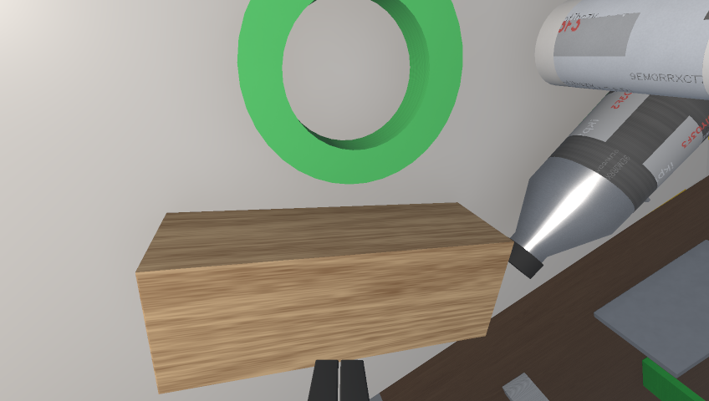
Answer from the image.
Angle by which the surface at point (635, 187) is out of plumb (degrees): 78
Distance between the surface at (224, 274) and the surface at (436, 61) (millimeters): 147
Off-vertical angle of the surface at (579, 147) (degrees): 0
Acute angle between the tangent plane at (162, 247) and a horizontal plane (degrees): 90
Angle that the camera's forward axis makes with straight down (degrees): 28
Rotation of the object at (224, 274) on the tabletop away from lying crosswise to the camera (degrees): 5
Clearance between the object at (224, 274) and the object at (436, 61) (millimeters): 24
